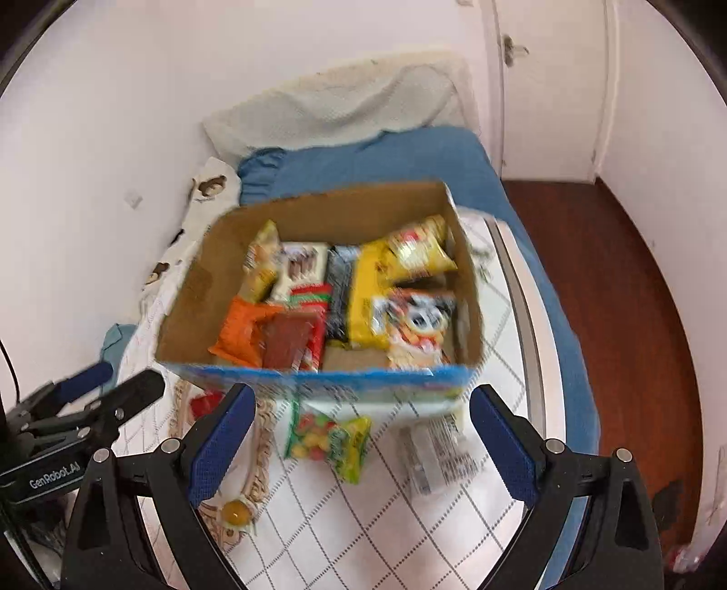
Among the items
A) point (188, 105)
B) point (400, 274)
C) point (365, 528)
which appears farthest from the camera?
point (188, 105)

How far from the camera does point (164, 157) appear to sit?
1.00 meters

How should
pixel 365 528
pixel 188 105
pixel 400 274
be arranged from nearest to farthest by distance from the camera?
pixel 365 528, pixel 400 274, pixel 188 105

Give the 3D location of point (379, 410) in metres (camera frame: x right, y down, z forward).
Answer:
(0.021, 0.123, 0.323)

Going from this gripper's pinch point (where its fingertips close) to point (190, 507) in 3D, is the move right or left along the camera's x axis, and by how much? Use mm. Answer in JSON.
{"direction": "left", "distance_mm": 44}

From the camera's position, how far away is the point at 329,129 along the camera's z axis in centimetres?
126.7

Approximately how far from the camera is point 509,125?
125.5 centimetres

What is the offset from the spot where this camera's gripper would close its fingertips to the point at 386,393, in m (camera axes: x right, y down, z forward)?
(0.023, 0.048, 0.143)

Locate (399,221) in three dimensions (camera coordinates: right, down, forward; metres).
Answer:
(0.056, -0.130, 0.406)

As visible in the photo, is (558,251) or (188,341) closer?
(188,341)

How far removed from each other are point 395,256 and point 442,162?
972 mm

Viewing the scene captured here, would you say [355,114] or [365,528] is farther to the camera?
[355,114]

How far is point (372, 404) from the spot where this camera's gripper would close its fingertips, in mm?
207

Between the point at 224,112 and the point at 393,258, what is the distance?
153.7 cm

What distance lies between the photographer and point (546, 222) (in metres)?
1.34

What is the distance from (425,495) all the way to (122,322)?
1228mm

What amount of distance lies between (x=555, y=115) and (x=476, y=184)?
0.98 metres

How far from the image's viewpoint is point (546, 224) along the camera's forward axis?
1334mm

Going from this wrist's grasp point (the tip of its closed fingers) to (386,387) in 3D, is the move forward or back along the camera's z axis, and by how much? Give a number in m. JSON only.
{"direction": "forward", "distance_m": 0.119}

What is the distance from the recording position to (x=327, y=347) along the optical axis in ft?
1.23

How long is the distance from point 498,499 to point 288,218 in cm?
48.4

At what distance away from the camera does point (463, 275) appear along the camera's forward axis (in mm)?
298

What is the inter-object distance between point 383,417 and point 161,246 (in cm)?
131.5

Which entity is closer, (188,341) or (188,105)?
(188,341)

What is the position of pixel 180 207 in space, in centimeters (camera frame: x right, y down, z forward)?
(-94.5, -52.5, 117.1)

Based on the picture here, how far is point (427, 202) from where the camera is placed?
371mm

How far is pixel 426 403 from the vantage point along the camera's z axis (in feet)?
1.01
